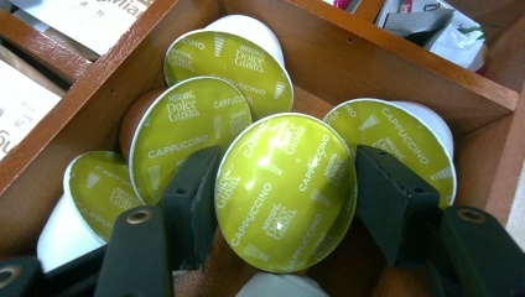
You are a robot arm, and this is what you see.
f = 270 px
the green-lidded cappuccino pod at 286,183 width across ... 45 mm
